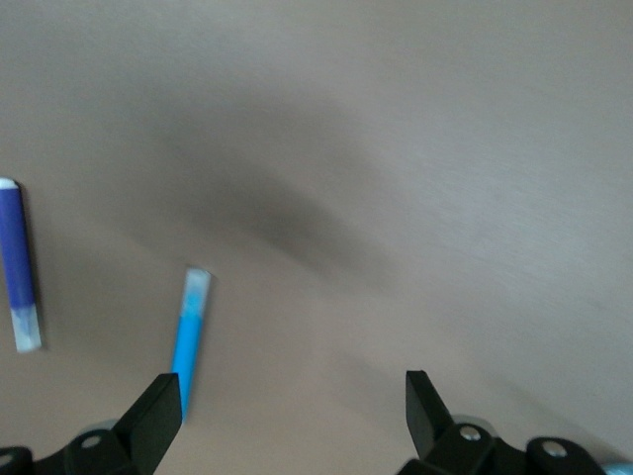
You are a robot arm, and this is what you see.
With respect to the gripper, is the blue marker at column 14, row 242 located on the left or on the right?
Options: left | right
left
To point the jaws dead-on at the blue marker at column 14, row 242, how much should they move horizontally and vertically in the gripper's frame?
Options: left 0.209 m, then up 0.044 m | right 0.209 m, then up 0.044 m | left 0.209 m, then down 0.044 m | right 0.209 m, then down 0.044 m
left 0.209 m, then up 0.044 m
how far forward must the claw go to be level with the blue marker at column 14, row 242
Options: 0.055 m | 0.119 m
0.119 m
